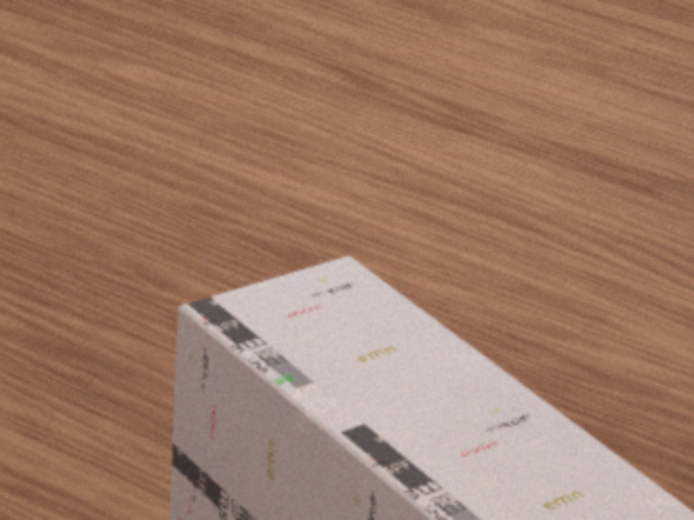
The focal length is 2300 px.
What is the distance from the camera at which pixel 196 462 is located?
591mm

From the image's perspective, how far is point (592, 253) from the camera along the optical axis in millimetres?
959

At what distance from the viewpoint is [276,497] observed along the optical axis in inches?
22.09

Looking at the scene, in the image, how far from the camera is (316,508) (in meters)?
0.547

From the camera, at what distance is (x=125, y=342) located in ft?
2.863
